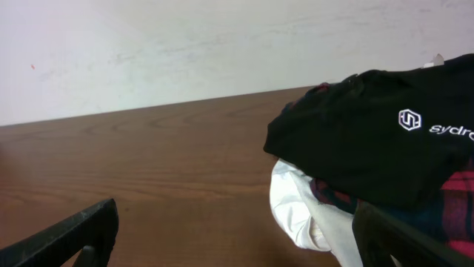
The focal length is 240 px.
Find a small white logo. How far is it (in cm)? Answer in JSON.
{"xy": [409, 117], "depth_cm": 24.4}
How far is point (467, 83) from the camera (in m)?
0.265
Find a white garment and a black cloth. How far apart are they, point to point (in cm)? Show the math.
White garment: at (315, 223), depth ≈ 24.9 cm
Black cloth: at (338, 134), depth ≈ 27.0 cm
Difference across the image ≈ 9.8 cm
Depth difference = 27.0 - 24.9 = 2.1 cm
Distance = √(difference across the image² + depth difference²) = √(9.8² + 2.1²) = 10.0 cm
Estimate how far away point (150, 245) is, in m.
0.289
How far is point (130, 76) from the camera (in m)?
0.650
